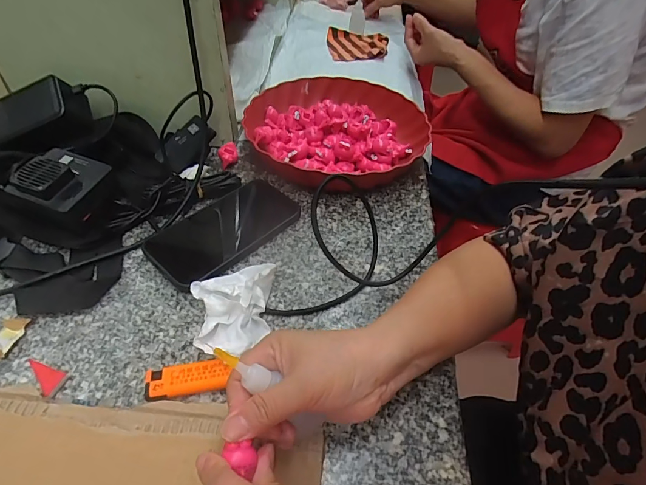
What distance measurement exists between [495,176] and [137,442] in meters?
0.69

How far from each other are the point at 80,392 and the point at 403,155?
17.48 inches

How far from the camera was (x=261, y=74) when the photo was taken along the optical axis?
635 mm

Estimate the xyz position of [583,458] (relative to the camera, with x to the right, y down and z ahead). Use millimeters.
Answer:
(156, 129, 222)

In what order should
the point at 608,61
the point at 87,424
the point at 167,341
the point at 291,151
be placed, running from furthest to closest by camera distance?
the point at 608,61 → the point at 291,151 → the point at 167,341 → the point at 87,424

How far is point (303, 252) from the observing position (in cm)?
40.5

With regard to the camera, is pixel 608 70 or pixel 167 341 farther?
pixel 608 70

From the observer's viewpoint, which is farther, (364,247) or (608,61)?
(608,61)

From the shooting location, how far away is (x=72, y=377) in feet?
0.99

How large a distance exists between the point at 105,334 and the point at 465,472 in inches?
12.35

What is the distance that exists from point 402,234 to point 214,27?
31.7 centimetres

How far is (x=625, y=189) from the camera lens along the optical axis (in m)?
0.26

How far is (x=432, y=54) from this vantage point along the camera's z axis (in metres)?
0.66

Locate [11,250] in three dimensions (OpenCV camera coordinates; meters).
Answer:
(-0.309, 0.008, 0.369)

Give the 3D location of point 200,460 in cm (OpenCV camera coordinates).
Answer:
(-7.0, 12.5, 21.3)

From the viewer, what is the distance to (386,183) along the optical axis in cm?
48.7

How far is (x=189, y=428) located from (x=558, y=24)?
0.69 metres

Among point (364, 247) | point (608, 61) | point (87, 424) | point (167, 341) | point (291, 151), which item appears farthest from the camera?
point (608, 61)

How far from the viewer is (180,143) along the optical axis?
0.44 m

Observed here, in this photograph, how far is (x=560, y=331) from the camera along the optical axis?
26.8 cm

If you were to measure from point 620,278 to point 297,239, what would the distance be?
0.934ft

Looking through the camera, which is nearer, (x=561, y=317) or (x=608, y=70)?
(x=561, y=317)

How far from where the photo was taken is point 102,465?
0.25 meters
